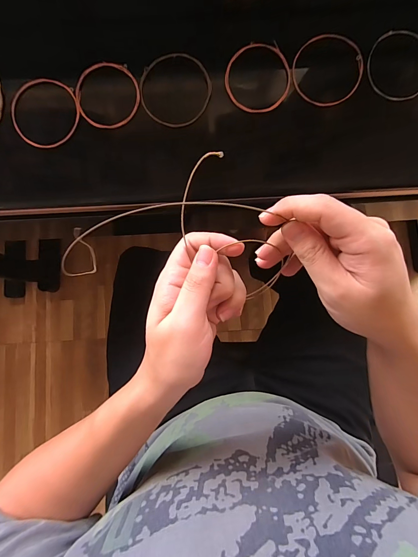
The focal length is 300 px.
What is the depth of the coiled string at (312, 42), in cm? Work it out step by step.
Opposite edges: (327, 33), (327, 107)
True size: about 8.0 cm
Size in pixels = 107 - 33 = 74 px
Distance = focal length * true size / size in pixels = 300 * 8.0 / 74 = 32.4 cm
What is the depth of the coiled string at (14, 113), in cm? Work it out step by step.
Opposite edges: (45, 78), (45, 149)
True size: about 7.8 cm
Size in pixels = 149 - 78 = 71 px
Distance = focal length * true size / size in pixels = 300 * 7.8 / 71 = 33.0 cm
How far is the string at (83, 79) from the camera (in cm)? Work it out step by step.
Opposite edges: (107, 62), (107, 129)
True size: about 7.3 cm
Size in pixels = 129 - 62 = 67 px
Distance = focal length * true size / size in pixels = 300 * 7.3 / 67 = 32.7 cm
